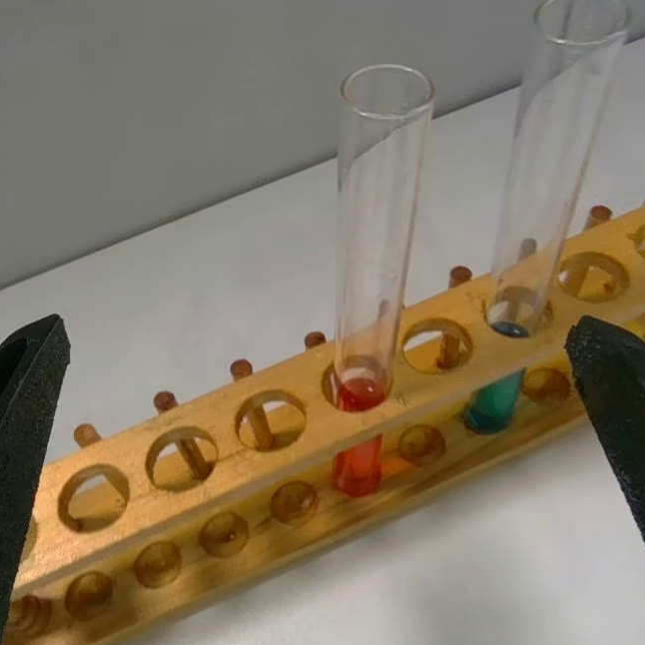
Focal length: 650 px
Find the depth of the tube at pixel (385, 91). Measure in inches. 5.0
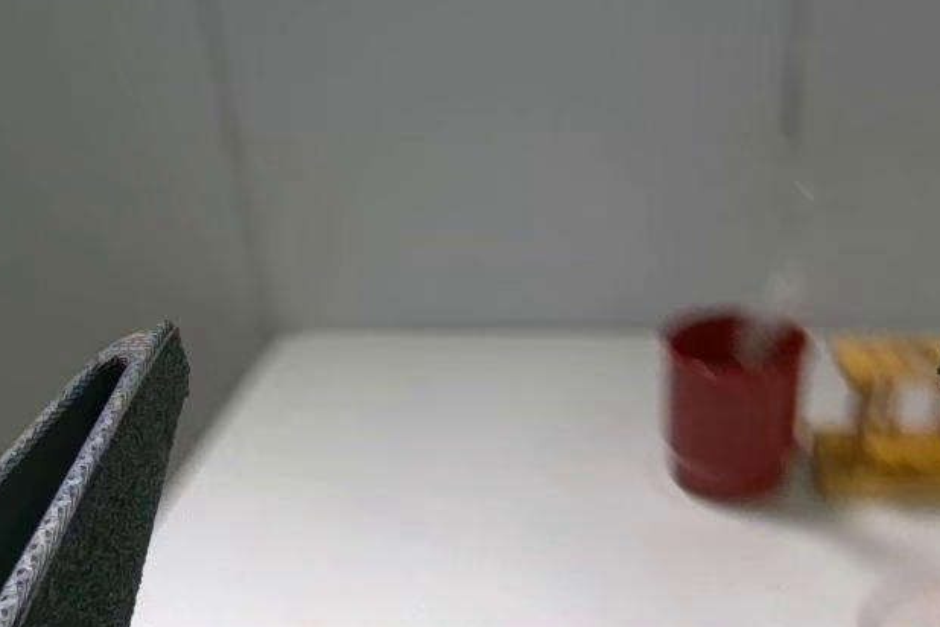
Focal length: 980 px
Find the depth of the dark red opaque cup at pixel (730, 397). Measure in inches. 20.8
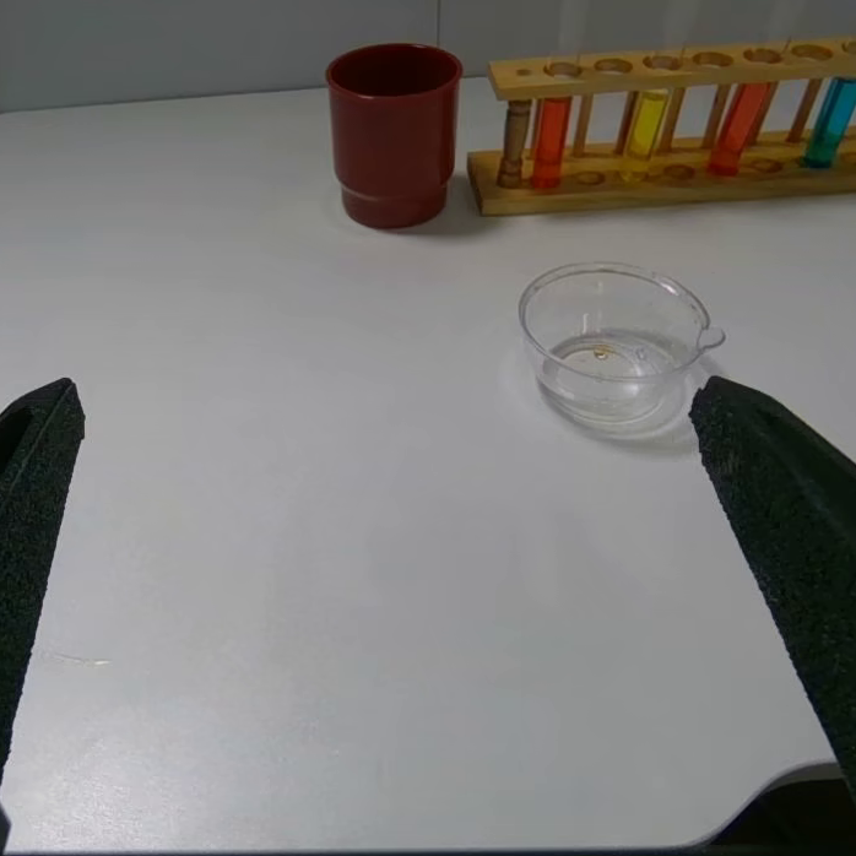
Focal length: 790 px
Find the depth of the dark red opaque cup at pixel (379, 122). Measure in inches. 18.1
